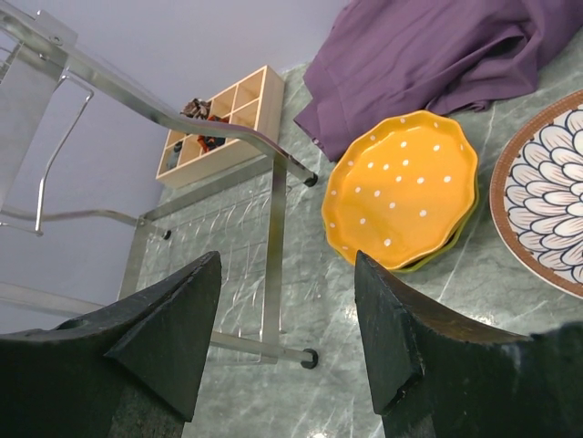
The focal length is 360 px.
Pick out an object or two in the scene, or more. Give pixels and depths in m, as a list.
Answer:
- tabletop (455,301): 0.360 m

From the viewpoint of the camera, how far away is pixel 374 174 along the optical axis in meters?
0.453

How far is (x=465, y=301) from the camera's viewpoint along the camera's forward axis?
0.354 m

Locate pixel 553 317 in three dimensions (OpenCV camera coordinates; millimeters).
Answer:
(220, 86, 305)

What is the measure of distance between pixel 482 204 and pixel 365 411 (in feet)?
0.822

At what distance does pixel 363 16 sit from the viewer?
0.541 m

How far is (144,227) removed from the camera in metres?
0.720

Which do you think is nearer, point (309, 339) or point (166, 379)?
point (166, 379)

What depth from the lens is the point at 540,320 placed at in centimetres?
31.0

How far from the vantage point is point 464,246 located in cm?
37.5

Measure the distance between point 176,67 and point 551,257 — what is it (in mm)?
792

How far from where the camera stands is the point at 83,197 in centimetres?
77.3

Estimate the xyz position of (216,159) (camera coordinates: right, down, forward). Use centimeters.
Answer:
(-15.8, -11.1, 69.1)

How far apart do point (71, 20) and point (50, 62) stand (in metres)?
0.588

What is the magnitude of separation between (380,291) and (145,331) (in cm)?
6.1

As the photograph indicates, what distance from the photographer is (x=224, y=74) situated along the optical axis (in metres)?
0.792

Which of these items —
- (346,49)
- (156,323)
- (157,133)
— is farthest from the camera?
(157,133)
